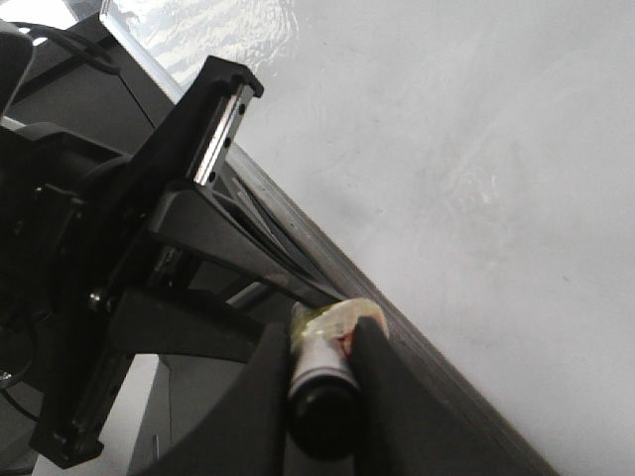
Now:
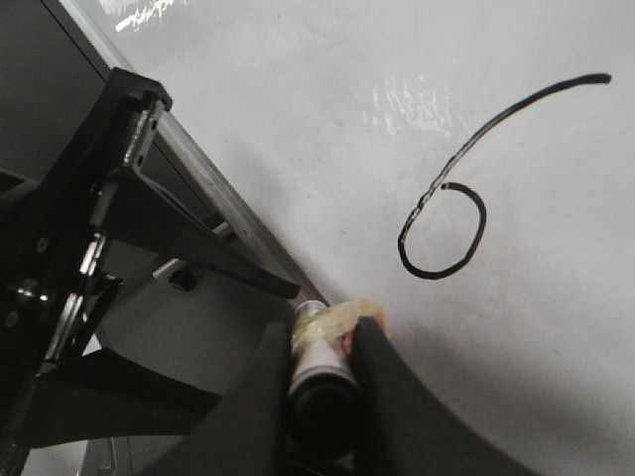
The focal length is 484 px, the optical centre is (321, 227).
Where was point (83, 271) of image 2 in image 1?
moved
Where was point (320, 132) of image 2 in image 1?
[359, 129]
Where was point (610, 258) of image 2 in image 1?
[601, 189]
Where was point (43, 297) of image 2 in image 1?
moved
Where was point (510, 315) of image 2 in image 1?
[521, 253]
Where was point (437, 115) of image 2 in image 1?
[456, 100]
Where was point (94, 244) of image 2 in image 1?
moved
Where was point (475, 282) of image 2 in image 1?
[491, 230]
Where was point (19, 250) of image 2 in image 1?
moved
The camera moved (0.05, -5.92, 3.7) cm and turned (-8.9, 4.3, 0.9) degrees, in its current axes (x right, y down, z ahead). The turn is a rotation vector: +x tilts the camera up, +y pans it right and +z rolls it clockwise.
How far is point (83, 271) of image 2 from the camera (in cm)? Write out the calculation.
In image 1: it moved, so can't triangulate
Depth ≈ 17.5 cm
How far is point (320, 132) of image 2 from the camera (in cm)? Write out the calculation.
In image 1: (359, 129)
Lens distortion: small
With the camera's turn undone = (359, 129) rotated by (8.9, -4.3, -0.9) degrees = (321, 48)
Disparity in y = 48 − 132 = -84 px
Pixels from centre = 48 − 227 = -179 px
Depth = (focal length × move down − pixels from centre × move ahead) ÷ disparity = (484 × (-5.92) − (-179) × 3.7) ÷ (-84) = (-2865.28 − (-662.3)) ÷ (-84) = -2202.98 ÷ (-84) = 26.2 cm
